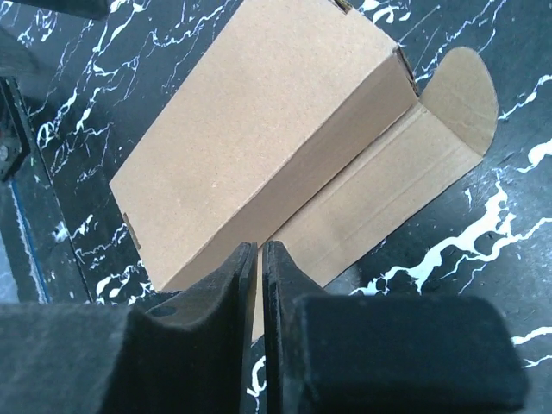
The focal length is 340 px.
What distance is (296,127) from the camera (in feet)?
0.53

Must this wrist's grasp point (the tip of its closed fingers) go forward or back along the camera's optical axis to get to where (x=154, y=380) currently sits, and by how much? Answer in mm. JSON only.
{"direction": "back", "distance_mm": 108}

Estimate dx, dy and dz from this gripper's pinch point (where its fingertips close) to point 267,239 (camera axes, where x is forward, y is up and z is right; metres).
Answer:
(0.077, -0.003, 0.002)

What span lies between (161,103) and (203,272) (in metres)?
0.16

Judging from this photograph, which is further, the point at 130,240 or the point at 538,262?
the point at 130,240

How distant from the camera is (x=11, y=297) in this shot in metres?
0.41

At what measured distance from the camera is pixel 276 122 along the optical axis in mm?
167

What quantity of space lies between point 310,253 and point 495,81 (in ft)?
0.45

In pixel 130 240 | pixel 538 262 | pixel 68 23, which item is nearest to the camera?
pixel 538 262

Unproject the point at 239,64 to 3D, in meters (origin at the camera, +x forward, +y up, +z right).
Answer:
(0.182, 0.078, -0.020)

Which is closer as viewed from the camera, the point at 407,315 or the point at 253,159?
the point at 407,315

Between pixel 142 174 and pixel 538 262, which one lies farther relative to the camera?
pixel 142 174

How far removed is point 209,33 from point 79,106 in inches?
6.99

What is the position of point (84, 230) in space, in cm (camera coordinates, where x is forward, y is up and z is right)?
(33.8, -2.1, -19.3)

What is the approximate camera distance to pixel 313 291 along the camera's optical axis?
0.292 feet

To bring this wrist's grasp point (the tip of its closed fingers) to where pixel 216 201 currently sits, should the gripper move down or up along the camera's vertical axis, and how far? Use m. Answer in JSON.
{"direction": "up", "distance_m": 0.021}

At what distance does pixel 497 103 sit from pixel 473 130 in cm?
1.6

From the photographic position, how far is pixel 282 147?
0.16 meters

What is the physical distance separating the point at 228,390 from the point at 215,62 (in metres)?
0.17

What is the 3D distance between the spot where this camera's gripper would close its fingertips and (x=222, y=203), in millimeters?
42

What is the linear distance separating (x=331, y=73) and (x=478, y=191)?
0.10m

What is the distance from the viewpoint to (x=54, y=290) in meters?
0.36

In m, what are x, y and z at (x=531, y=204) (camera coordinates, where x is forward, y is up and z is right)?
(0.160, 0.003, 0.122)

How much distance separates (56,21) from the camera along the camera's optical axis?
0.38m

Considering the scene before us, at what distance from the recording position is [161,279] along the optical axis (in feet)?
0.65

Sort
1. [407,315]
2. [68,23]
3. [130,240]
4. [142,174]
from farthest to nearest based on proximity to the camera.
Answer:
[68,23] > [130,240] > [142,174] > [407,315]

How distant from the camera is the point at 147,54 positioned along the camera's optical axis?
11.85 inches
